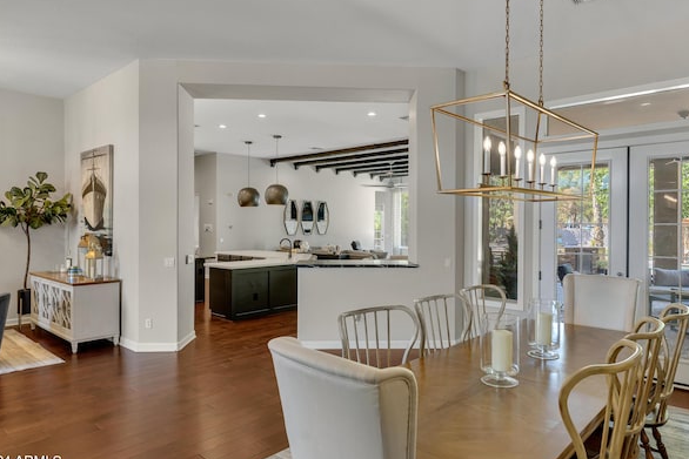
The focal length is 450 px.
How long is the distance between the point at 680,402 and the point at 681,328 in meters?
1.82

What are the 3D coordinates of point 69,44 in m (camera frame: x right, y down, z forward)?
(-2.65, -1.80, 4.42)

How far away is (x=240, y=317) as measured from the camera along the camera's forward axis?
251 inches

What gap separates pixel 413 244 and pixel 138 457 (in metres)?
3.17

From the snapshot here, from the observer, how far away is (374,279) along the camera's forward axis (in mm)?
4880

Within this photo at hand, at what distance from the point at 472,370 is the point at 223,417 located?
1.99 meters

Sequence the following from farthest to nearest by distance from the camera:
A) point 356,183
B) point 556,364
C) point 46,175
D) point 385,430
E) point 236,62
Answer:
point 356,183, point 46,175, point 236,62, point 556,364, point 385,430

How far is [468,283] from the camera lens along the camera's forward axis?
4.88 m

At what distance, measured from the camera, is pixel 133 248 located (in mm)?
4875

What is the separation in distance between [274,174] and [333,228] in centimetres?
252

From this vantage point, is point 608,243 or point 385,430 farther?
point 608,243

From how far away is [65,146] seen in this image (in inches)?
251

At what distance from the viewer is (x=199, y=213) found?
1101 centimetres

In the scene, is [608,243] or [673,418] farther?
[608,243]

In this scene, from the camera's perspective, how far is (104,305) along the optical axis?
493cm

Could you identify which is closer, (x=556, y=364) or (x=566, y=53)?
(x=556, y=364)

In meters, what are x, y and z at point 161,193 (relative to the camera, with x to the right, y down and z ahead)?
(-1.93, -0.39, 4.79)

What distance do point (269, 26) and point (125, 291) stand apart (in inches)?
126

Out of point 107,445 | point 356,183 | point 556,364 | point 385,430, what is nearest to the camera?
point 385,430

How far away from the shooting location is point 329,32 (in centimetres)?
402

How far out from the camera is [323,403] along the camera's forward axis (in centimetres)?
111

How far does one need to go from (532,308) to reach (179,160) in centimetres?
389

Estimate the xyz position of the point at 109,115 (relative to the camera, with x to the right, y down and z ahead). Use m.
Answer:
(-2.75, -1.34, 5.33)
